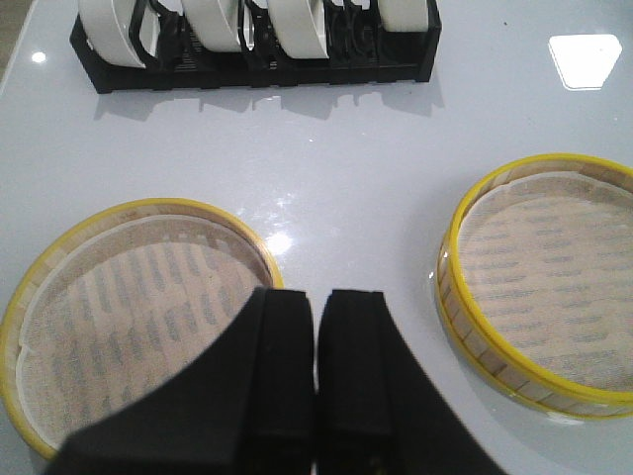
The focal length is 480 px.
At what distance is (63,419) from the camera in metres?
0.374

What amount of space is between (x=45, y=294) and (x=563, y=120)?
22.04 inches

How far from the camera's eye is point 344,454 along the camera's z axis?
2.87 inches

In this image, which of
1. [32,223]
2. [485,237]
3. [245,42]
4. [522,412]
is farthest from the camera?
[245,42]

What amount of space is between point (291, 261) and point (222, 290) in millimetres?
76

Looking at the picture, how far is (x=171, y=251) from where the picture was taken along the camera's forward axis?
0.449 metres

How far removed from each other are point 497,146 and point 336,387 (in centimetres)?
50.9

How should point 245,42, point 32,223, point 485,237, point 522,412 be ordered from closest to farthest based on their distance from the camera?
point 522,412 < point 485,237 < point 32,223 < point 245,42

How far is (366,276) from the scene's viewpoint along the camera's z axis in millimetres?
461

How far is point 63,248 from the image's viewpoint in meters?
0.421

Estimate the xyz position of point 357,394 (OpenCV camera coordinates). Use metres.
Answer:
(0.007, 0.029, 0.079)

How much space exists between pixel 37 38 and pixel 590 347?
0.725 meters

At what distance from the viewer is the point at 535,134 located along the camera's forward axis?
54.8cm

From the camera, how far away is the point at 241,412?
0.070 meters

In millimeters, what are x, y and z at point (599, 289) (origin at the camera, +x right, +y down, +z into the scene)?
(239, 63, 414)

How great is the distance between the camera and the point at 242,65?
1.900 ft

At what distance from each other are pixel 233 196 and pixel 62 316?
0.631 feet

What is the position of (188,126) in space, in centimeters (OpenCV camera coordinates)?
(-15.0, -10.4, 56.4)

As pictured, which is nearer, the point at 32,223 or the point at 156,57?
the point at 32,223

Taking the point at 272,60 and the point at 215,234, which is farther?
the point at 272,60

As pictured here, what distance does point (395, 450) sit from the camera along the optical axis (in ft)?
0.231

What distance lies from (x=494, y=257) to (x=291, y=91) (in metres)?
0.310

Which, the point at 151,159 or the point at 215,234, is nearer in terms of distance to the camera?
the point at 215,234
